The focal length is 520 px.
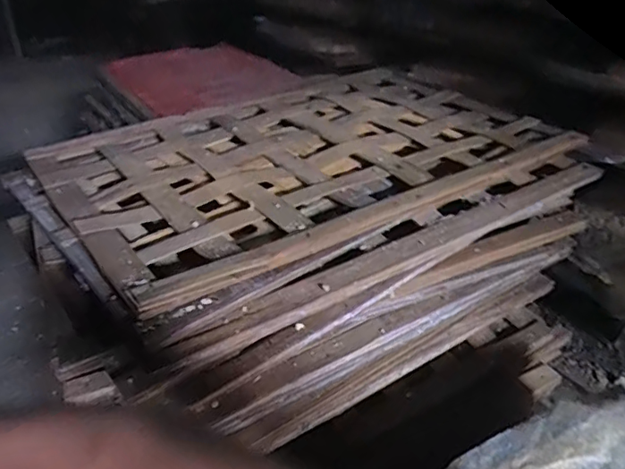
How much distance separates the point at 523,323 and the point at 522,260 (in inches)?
5.17

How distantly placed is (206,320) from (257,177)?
7.35 inches

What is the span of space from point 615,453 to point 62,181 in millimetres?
582

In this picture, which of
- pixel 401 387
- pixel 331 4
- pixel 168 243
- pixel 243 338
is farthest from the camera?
pixel 331 4

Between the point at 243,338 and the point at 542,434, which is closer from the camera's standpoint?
the point at 243,338

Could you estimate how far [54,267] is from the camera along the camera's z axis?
473mm

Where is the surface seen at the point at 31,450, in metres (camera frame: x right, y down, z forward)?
(-0.078, 0.060, 0.145)

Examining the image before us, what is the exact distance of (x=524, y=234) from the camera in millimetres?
594

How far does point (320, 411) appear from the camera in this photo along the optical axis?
0.53 metres

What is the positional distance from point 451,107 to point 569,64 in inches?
8.02

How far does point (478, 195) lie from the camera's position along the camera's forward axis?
53.8cm

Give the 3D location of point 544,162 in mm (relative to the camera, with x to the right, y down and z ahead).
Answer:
(264, -82, 598)

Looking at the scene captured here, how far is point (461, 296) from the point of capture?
23.16 inches

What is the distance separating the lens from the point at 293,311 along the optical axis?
0.40 metres

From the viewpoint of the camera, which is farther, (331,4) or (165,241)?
(331,4)

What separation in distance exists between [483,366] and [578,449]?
0.18 metres

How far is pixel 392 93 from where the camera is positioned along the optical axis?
0.74 metres

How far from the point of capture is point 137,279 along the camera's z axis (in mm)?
386

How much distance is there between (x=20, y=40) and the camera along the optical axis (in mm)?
1805

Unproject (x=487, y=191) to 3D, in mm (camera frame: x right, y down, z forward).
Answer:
(185, -45, 552)

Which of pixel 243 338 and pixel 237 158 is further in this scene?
pixel 237 158

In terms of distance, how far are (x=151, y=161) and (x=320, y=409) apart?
0.32 m

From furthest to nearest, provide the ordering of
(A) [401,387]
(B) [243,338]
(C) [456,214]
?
1. (A) [401,387]
2. (C) [456,214]
3. (B) [243,338]
